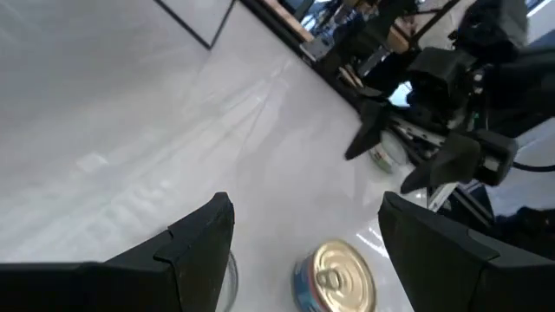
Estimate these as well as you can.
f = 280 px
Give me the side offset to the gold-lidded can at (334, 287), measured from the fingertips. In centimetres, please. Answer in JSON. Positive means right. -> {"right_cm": 4.5}
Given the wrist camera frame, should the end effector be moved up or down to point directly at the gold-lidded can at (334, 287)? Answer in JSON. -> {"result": "down"}
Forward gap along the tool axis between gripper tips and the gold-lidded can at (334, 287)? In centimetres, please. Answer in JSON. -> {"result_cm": 12.7}
